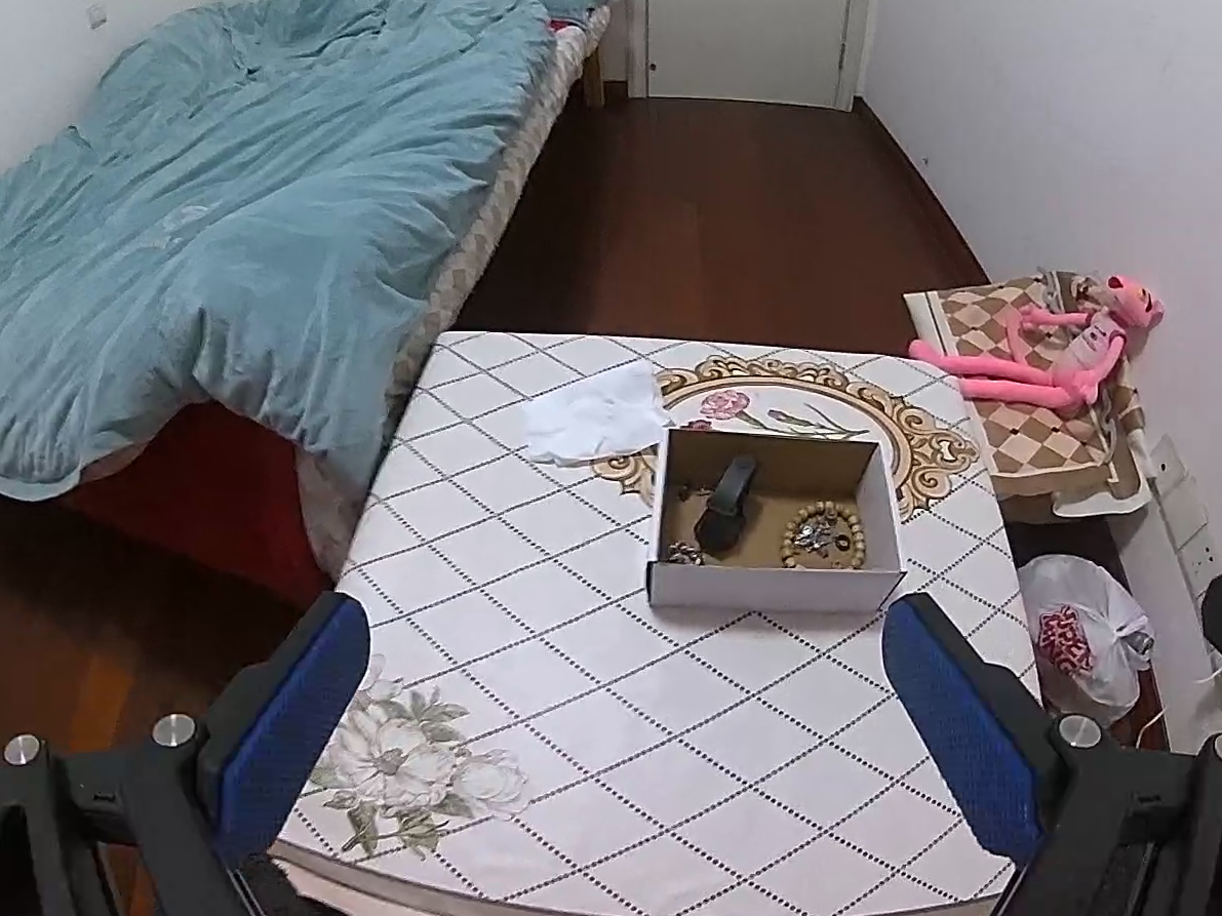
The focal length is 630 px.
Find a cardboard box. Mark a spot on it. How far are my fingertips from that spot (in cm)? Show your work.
Where the fingertips would meet: pixel (619, 578), depth ≈ 13.1 cm
Cardboard box: pixel (797, 474), depth ≈ 50.3 cm
Ahead = object depth - fingertip depth = 50.3 - 13.1 = 37.2 cm
Right of the fingertips ≈ 14.5 cm
Down from the fingertips ≈ 1.5 cm
Distance = sqrt(ahead^2 + right^2 + down^2) = sqrt(37.2^2 + 14.5^2 + 1.5^2) = 40.0 cm
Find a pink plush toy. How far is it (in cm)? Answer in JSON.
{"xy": [1070, 386], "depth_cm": 84.3}
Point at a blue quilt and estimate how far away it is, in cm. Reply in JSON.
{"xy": [244, 224], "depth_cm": 52.2}
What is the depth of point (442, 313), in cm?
73.3
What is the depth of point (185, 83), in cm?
124.0
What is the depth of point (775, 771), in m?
0.37
